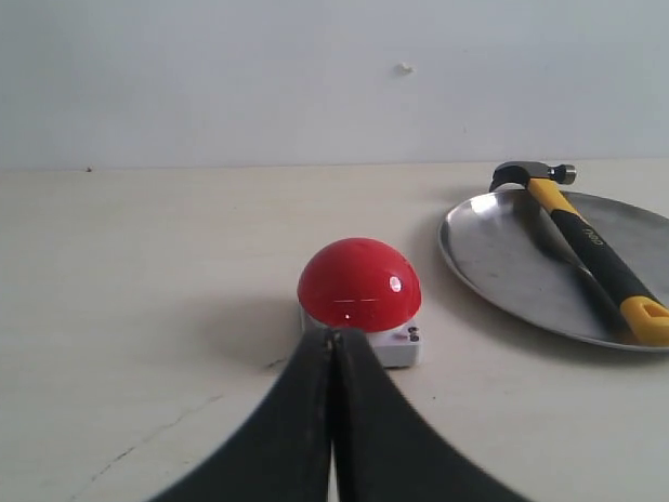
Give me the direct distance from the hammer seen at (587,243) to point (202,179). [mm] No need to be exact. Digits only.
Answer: 431
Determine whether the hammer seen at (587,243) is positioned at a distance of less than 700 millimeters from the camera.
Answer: Yes.
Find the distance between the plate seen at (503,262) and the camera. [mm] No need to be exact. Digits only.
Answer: 496
